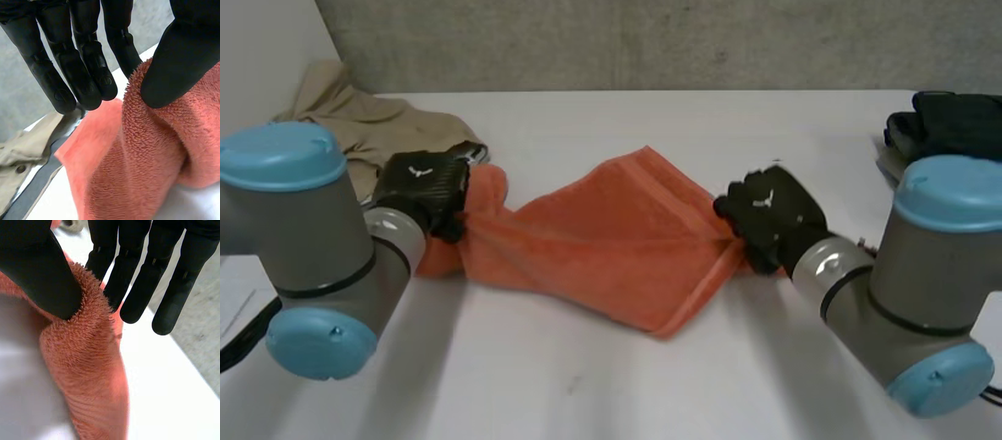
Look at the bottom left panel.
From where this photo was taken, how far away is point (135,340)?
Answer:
Roughly 16.2 in.
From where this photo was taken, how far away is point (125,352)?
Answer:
Roughly 14.4 in.
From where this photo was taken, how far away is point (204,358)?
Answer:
Roughly 22.0 in.
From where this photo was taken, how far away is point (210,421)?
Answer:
Roughly 16.1 in.
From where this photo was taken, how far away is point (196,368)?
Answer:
Roughly 22.4 in.
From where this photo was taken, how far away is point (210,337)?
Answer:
Roughly 21.6 in.
